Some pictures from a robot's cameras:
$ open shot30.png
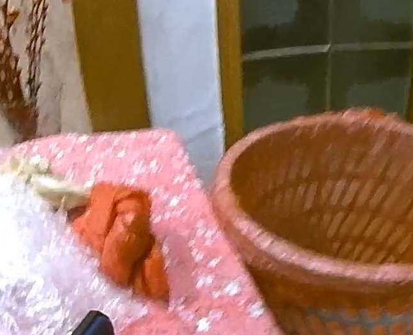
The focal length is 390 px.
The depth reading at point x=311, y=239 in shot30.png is 51 cm.
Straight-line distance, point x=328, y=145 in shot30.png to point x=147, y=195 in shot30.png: 27 cm.
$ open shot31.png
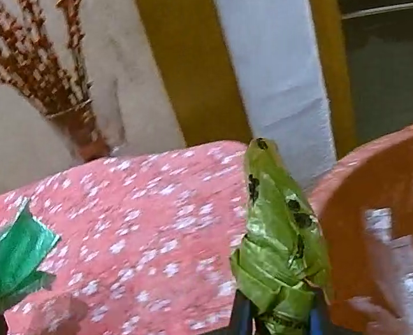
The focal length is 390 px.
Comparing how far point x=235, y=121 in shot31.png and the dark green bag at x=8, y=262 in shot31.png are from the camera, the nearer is the dark green bag at x=8, y=262 in shot31.png.
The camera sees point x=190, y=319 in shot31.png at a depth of 21 cm.
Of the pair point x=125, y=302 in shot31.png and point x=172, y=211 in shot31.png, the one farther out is point x=172, y=211 in shot31.png.
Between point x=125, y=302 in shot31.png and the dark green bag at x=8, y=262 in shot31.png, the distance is 8 cm.
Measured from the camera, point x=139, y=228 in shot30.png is 25 cm away.
